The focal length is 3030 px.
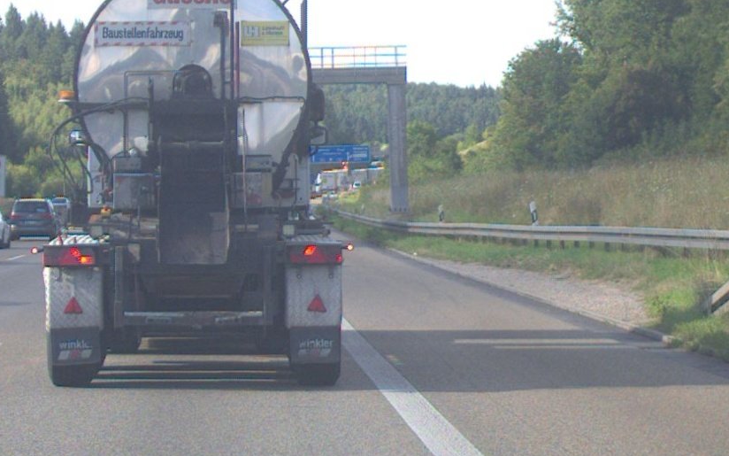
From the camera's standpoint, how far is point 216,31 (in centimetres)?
2489

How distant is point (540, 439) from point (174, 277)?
5779 mm

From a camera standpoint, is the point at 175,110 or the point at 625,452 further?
the point at 175,110

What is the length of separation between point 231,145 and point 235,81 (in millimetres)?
544

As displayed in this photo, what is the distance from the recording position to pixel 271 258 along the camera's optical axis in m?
24.4

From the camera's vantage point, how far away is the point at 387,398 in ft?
76.7

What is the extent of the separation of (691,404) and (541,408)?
1281mm

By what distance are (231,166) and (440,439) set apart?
6.12 m

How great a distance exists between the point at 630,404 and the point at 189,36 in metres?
4.94

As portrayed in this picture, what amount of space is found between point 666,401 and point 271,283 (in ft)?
11.6

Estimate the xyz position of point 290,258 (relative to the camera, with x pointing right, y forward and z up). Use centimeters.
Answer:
(-59, 2430, -24)

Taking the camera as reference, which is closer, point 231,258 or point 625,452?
point 625,452

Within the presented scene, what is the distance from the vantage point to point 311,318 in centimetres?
2430

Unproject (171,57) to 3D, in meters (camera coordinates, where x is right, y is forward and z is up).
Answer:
(-1.59, 24.92, 1.40)

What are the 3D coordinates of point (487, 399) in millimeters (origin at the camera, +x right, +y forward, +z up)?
(942, 23326, -1309)

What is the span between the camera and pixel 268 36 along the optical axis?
2495 cm

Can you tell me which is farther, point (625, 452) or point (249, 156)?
point (249, 156)

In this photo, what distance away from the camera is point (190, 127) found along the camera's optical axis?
25.0 meters

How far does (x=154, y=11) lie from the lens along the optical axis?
24936mm

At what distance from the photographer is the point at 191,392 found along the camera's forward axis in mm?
23954

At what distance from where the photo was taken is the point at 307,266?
28239 millimetres
